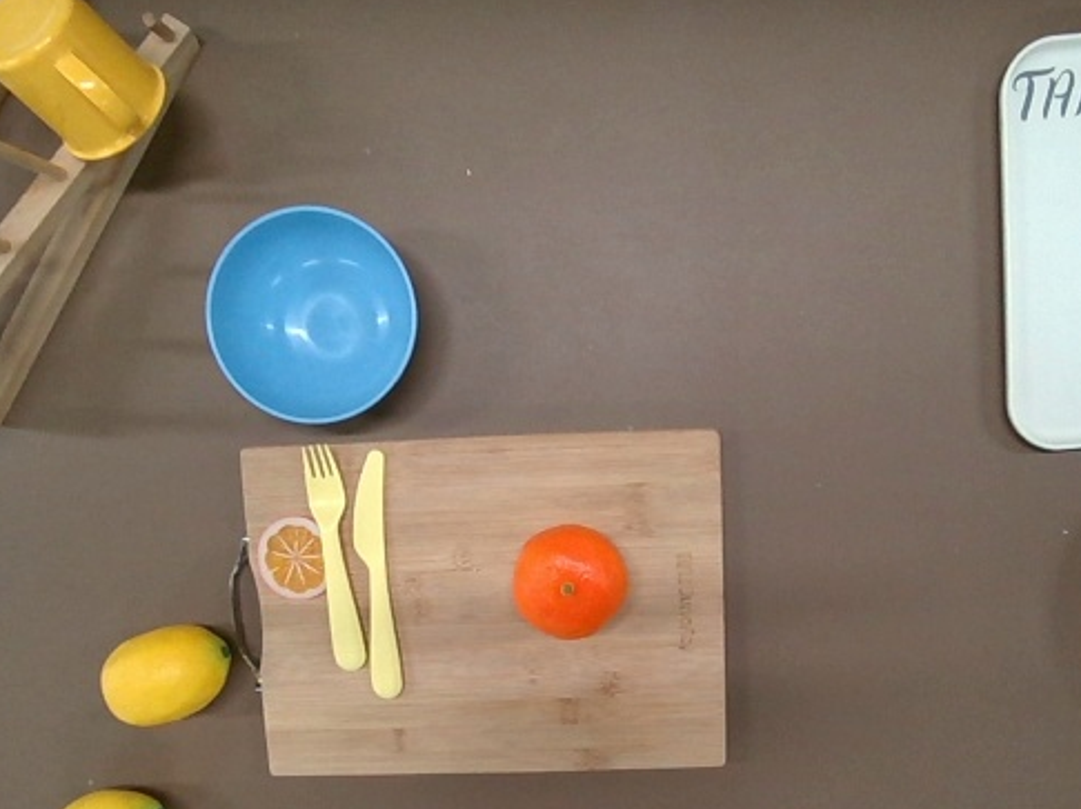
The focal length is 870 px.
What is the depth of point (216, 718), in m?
0.630
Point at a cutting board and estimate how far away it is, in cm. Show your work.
Pixel: (499, 696)
Edges: (261, 610), (722, 598)
Span in the image = √((722 − 261)² + (610 − 598)²) = 461 px
Actual span ≈ 32.1 cm
Distance from the camera = focal length × actual span / span in the image = 870 × 32.1 / 461 = 60.6 cm
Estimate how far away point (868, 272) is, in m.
0.577
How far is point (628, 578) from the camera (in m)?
0.592
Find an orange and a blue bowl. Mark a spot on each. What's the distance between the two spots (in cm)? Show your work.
Orange: at (572, 578), depth ≈ 53.6 cm
Blue bowl: at (310, 305), depth ≈ 57.7 cm
Difference across the image ≈ 25.3 cm
Depth difference = 57.7 − 53.6 = 4.1 cm
Total distance = √(difference across the image² + depth difference²) = √(25.3² + 4.1²) = 25.6 cm
